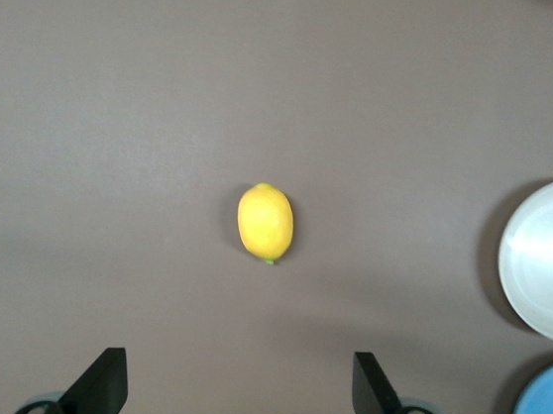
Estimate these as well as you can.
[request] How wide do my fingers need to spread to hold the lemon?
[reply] approximately 6.3 cm
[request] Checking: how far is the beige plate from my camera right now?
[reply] approximately 46.6 cm
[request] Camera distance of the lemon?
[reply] approximately 41.2 cm
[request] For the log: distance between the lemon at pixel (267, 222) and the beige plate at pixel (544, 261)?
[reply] approximately 34.8 cm
